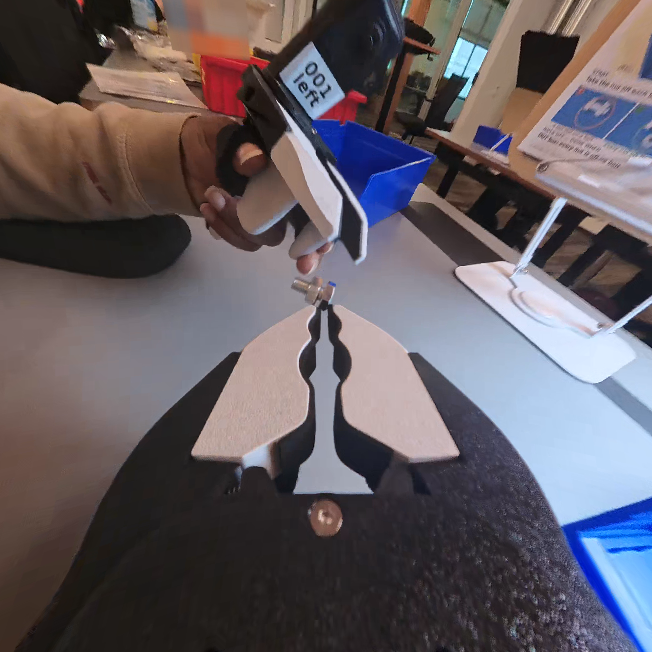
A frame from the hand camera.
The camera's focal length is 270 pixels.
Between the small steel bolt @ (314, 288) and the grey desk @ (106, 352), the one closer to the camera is the small steel bolt.
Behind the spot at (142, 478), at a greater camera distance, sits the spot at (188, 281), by 22.8 centimeters.
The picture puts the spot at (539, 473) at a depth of 22.2 centimeters.
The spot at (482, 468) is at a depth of 6.1 centimeters.
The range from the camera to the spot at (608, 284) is 233.7 centimeters.
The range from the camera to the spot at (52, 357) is 20.1 centimeters.
